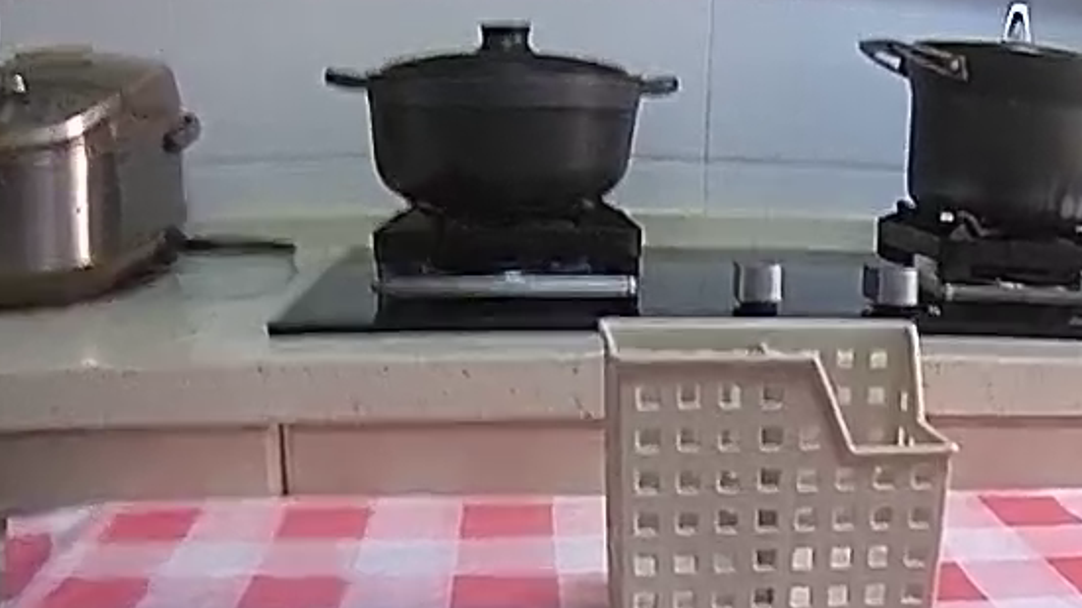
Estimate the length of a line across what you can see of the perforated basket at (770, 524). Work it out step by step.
Actual span ≈ 14.7 cm
Edge pixels: (605, 504), (947, 494)
Span in pixels = sqrt((947 - 605)^2 + (504 - 494)^2) = 342 px
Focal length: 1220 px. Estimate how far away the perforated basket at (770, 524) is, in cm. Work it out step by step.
Depth = focal length * actual span / span in pixels = 1220 * 14.7 / 342 = 52.4 cm
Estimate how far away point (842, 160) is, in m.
1.336
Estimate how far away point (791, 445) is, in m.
0.501
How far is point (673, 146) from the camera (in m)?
1.300
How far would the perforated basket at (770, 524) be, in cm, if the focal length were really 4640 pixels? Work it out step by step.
Depth = focal length * actual span / span in pixels = 4640 * 14.7 / 342 = 199.4 cm
